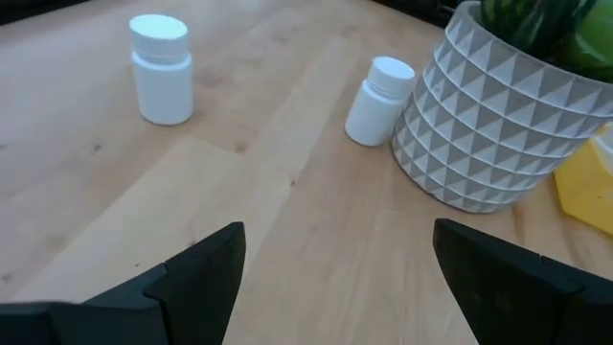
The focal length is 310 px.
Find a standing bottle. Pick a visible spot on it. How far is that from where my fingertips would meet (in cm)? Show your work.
Where the fingertips would meet: pixel (337, 230), depth: about 11.0 cm
Standing bottle: pixel (161, 70), depth: about 20.9 cm
Forward = object depth - fingertip depth = 20.9 - 11.0 = 9.9 cm
Right of the fingertips: about -11.0 cm
Down from the fingertips: about -9.1 cm
Straight-line distance = sqrt(forward^2 + right^2 + down^2) = sqrt(9.9^2 + (-11.0)^2 + (-9.1)^2) = 17.4 cm
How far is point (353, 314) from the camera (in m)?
0.179
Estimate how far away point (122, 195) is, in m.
0.192
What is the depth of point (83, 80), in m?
0.255
